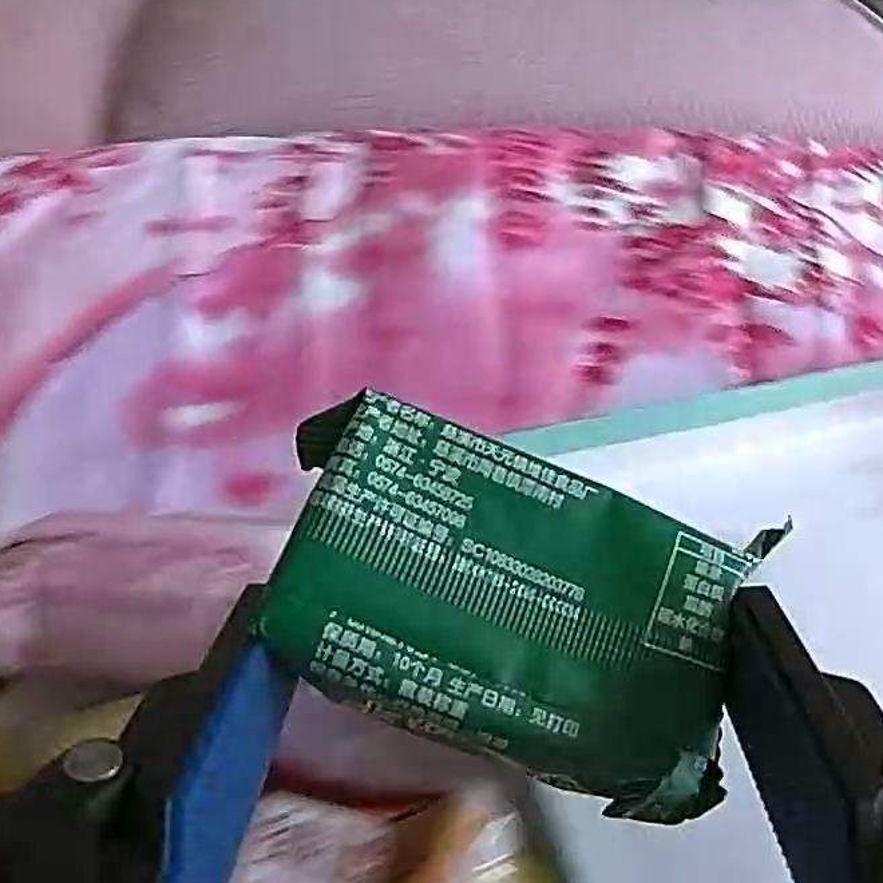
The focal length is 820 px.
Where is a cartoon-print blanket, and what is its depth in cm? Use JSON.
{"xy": [3, 344], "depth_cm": 25.5}
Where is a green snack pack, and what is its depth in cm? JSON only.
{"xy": [455, 585], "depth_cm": 10.6}
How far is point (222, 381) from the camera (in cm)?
25.9
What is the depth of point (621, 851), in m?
0.18
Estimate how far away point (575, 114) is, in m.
0.40
